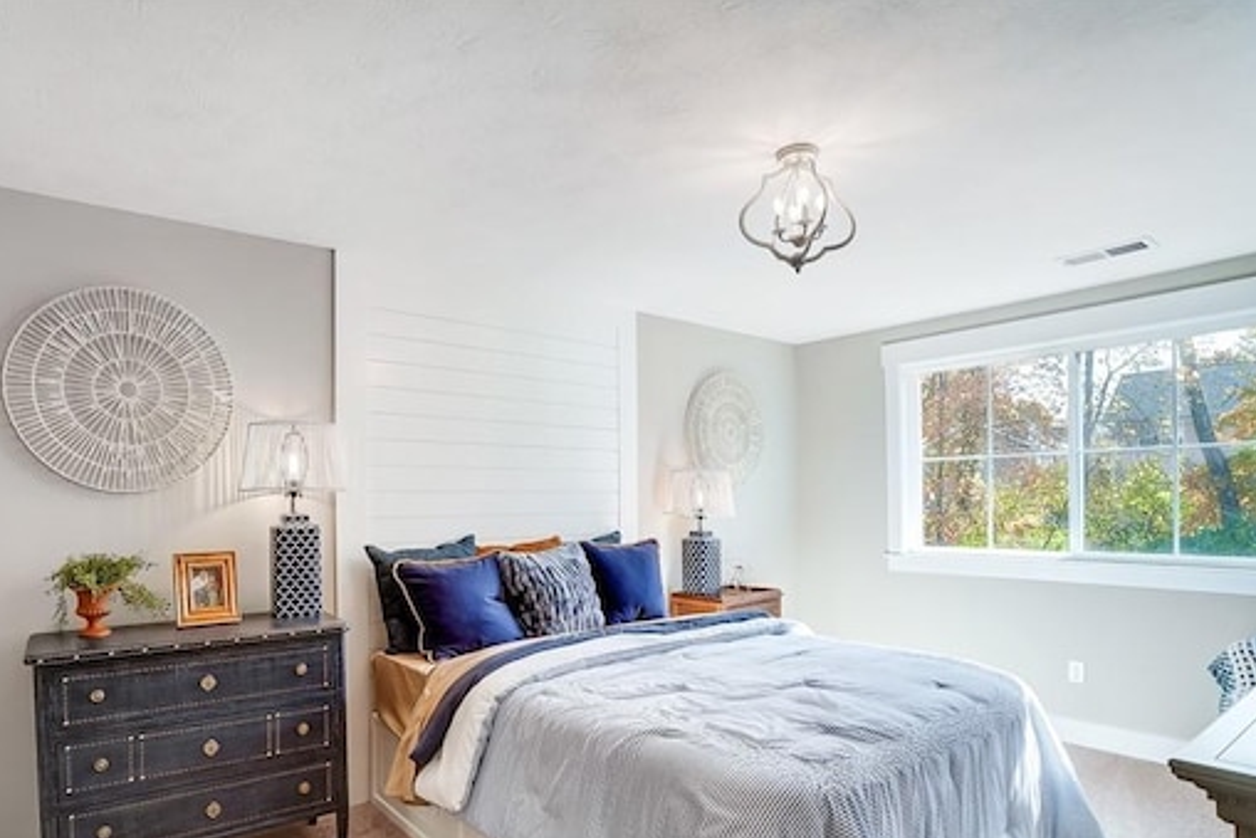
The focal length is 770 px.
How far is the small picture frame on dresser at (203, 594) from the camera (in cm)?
276.2
